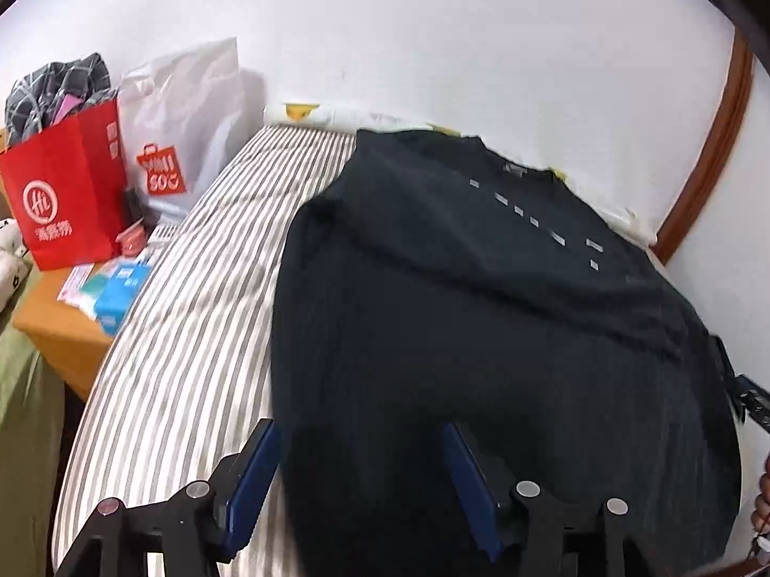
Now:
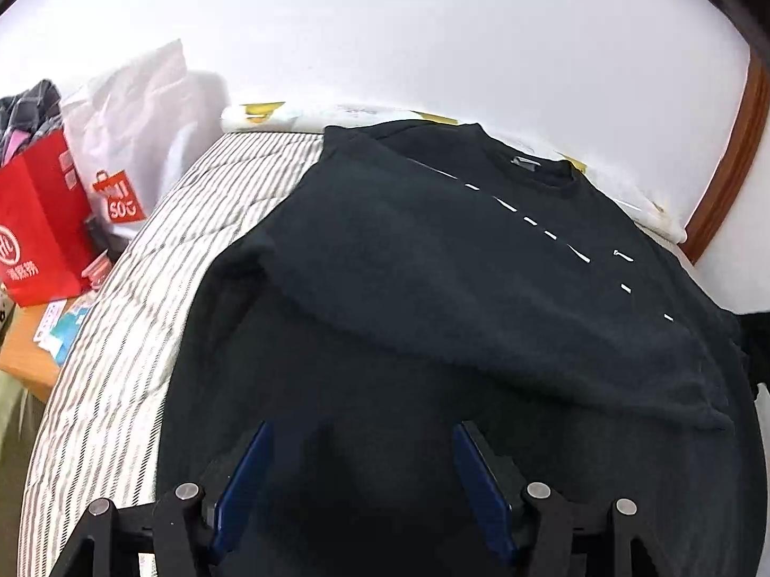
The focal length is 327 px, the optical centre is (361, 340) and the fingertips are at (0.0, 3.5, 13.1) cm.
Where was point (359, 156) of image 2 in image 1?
[390, 154]
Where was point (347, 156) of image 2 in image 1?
[381, 154]
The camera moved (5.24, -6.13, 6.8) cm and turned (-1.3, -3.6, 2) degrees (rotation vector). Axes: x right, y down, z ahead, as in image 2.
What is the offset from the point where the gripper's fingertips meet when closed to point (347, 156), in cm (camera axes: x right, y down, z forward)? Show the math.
Same point in image 1: (381, 154)
Lens distortion: too large to triangulate
Depth by eye ≈ 28.6 cm
Right of the camera ≈ -1.4 cm
Down from the camera ≈ -18.2 cm
Offset = (right, down, depth) - fingertips = (-1.4, -18.2, 28.6) - (0.0, 3.5, 13.1) = (-1.4, -21.7, 15.5) cm
Between the fingers? no
